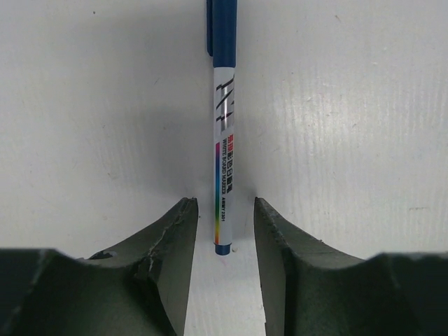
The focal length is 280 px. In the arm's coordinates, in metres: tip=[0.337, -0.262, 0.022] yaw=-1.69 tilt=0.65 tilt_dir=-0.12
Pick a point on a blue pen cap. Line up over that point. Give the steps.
Blue pen cap: at (221, 10)
Spot straight below the gripper: (224, 204)
Offset right in the picture ≈ -0.001 m
Offset up in the picture ≈ 0.095 m
Picture right, in the arm's axes = (cos(yaw), sin(yaw)) = (cos(-1.69), sin(-1.69)) = (-0.119, -0.993)
Picture up, in the arm's axes = (-sin(yaw), cos(yaw)) = (0.993, -0.119)
Move = offset right × picture right + offset up × picture up = -0.001 × (-0.119, -0.993) + 0.095 × (0.993, -0.119) = (0.094, -0.010) m
New position = tip + move = (0.337, -0.262) + (0.094, -0.010) = (0.431, -0.272) m
Length of the move = √(0.094² + (-0.010)²) = 0.095 m
Lined up to begin with (within 0.02 m)? 0.095 ≥ 0.02, so no
